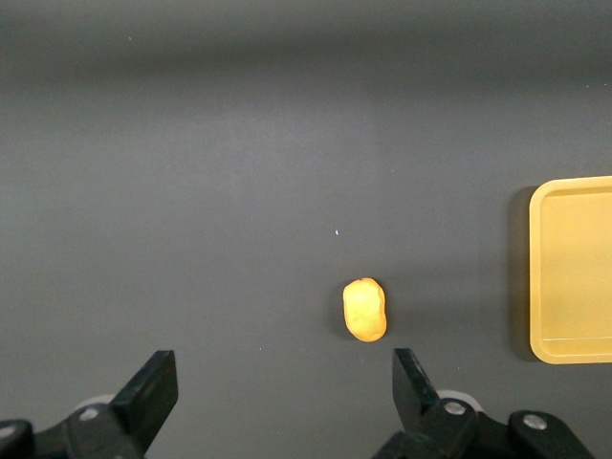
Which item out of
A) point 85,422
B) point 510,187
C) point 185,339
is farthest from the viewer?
point 185,339

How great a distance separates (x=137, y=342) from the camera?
60.0 cm

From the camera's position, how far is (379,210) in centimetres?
54.9

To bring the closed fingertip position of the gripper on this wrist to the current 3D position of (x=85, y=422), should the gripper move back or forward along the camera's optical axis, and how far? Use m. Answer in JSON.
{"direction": "back", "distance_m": 0.063}

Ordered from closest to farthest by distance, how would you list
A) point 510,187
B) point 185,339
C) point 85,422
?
1. point 85,422
2. point 510,187
3. point 185,339

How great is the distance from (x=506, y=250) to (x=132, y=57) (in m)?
0.62

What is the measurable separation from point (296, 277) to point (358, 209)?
0.456 feet

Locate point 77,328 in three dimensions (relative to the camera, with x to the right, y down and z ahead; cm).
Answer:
(-38.0, 15.6, 60.4)

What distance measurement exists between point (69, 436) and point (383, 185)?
0.50 meters

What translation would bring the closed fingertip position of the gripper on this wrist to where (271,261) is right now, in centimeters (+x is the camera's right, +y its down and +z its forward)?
(-4.8, -1.9, 40.5)

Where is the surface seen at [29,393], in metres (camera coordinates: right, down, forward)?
(-0.475, 0.271, 0.624)

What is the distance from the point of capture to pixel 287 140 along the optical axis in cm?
54.6

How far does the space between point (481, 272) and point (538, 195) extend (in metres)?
0.13

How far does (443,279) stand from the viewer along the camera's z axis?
554 mm

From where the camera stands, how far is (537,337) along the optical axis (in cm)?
52.9

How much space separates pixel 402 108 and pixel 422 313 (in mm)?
305

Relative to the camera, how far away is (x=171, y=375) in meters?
0.15

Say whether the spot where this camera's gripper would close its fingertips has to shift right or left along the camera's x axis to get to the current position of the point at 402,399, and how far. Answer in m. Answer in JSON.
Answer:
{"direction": "right", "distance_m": 0.045}

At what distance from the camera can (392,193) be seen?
545 millimetres

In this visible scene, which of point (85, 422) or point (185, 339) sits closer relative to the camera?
point (85, 422)

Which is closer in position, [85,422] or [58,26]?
[85,422]

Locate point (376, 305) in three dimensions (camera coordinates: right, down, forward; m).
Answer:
(0.095, 0.101, 0.522)

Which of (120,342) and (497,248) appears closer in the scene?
(497,248)

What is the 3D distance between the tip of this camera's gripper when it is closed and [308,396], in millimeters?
470

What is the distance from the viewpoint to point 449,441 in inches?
3.54

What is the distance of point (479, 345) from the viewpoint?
22.09 inches

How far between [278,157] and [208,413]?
0.43m
